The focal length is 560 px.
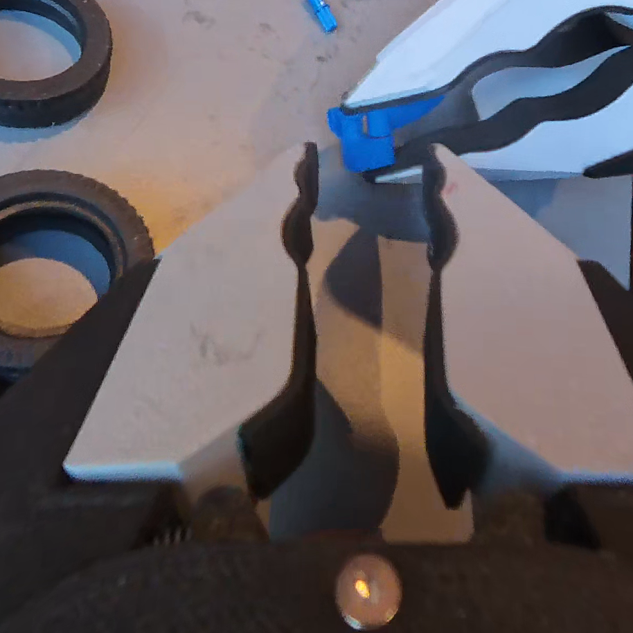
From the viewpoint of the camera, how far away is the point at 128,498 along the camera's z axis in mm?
68

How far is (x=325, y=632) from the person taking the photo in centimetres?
5.4

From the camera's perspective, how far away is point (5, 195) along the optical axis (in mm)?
119

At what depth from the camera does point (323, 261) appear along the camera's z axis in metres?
0.17

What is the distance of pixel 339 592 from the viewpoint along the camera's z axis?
57 millimetres

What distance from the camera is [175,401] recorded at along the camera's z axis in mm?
77

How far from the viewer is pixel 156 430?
7.4 cm

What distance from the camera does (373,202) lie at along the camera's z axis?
0.18 metres
